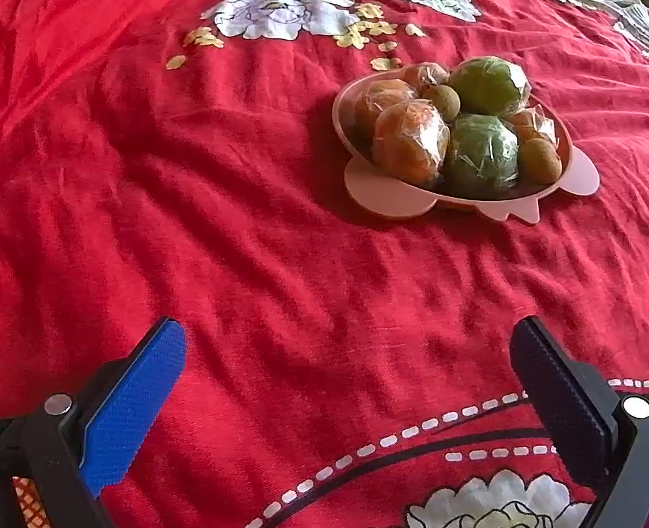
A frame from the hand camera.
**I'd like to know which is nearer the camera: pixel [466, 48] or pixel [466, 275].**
The nearer one is pixel [466, 275].

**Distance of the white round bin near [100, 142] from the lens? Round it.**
No white round bin in view, so I can't say.

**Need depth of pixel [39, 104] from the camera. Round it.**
I'd estimate 24 centimeters.

